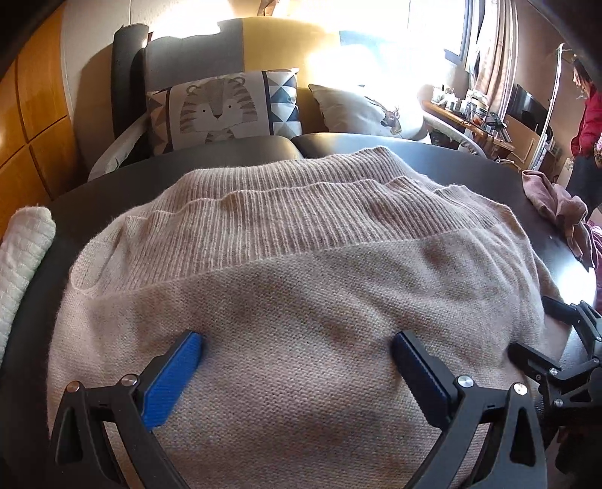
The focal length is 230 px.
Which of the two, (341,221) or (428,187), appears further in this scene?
(428,187)

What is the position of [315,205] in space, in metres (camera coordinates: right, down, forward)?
(0.013, -0.039, 0.157)

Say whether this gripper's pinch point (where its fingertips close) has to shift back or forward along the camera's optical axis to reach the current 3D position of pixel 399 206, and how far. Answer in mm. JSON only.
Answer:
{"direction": "forward", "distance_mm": 28}

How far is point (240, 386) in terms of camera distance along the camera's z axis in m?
0.089

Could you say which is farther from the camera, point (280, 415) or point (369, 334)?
point (369, 334)

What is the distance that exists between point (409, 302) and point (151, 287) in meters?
0.151

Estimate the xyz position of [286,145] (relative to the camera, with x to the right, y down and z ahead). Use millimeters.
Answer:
(-16, -180, 326)

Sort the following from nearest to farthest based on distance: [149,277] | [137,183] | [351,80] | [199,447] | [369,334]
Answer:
[199,447]
[369,334]
[149,277]
[137,183]
[351,80]

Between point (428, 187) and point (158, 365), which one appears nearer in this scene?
point (158, 365)

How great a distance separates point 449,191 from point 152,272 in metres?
0.297

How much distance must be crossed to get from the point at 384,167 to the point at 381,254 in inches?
4.77

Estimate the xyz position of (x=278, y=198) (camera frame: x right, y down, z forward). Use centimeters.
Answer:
(-1.3, -4.7, 16.6)

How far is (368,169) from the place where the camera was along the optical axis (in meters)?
0.200

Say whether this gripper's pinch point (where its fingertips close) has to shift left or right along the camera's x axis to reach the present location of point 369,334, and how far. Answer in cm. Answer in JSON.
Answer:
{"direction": "right", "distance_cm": 3.5}

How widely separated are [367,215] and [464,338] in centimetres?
10.4

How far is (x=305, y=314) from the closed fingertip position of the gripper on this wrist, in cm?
2.2

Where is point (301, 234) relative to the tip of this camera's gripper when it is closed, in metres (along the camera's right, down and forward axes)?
(0.004, -0.051, 0.008)

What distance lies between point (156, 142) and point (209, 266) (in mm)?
737

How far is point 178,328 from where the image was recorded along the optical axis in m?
0.106

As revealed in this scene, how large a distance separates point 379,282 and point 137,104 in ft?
3.369

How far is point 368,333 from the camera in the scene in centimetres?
10.4

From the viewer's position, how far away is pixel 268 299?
115mm

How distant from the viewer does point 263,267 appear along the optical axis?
0.407 ft

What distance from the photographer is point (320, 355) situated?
99 mm

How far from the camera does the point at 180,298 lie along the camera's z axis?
11.5cm

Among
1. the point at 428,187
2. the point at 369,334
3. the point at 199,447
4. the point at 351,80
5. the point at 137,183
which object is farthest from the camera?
the point at 351,80

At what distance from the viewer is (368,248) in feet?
0.441
